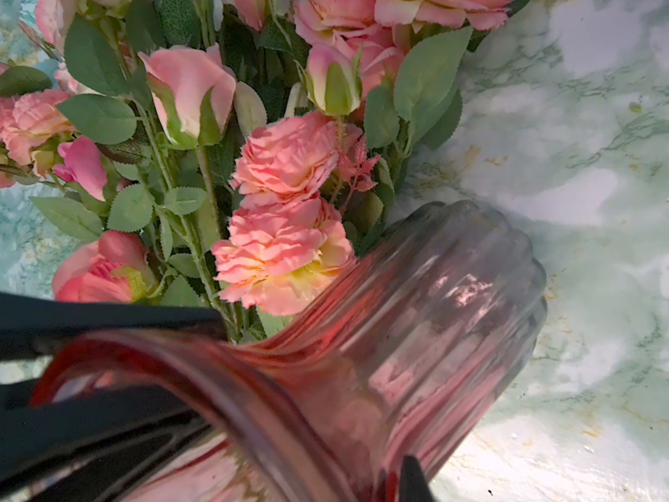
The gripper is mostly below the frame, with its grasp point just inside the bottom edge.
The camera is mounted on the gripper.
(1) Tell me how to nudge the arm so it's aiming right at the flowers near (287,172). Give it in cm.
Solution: Translate 4.0 centimeters to the left and 2.5 centimeters up.
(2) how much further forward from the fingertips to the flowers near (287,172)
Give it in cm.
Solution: Around 14.4 centimeters forward.
